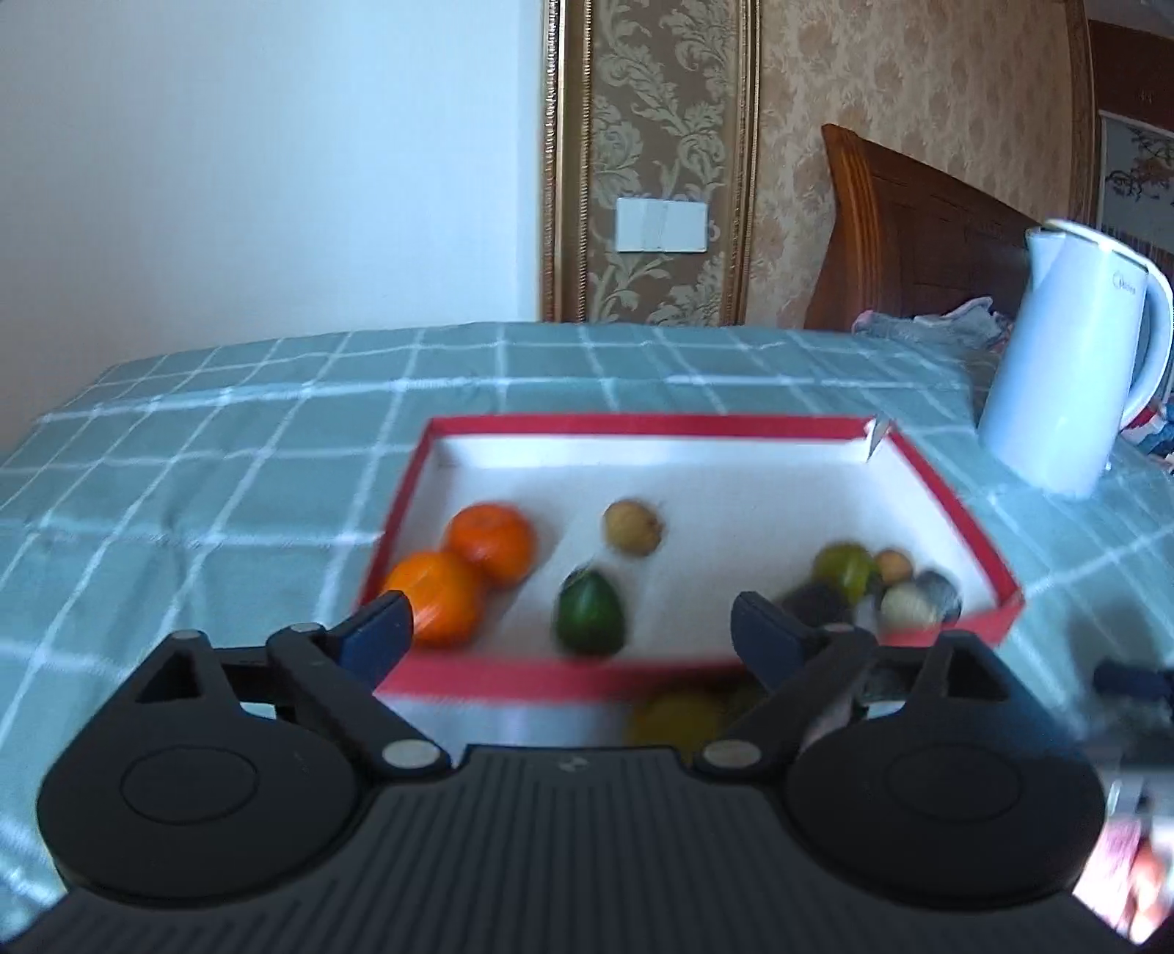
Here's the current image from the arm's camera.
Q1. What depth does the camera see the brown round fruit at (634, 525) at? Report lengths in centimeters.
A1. 26.8 cm

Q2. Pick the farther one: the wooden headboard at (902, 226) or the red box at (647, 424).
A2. the wooden headboard

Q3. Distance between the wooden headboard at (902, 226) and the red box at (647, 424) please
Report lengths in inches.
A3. 42.4 in

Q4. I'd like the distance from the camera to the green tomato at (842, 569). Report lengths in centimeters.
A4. 23.5 cm

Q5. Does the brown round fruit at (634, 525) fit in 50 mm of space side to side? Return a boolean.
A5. true

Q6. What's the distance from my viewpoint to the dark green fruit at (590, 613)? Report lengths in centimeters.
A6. 21.1 cm

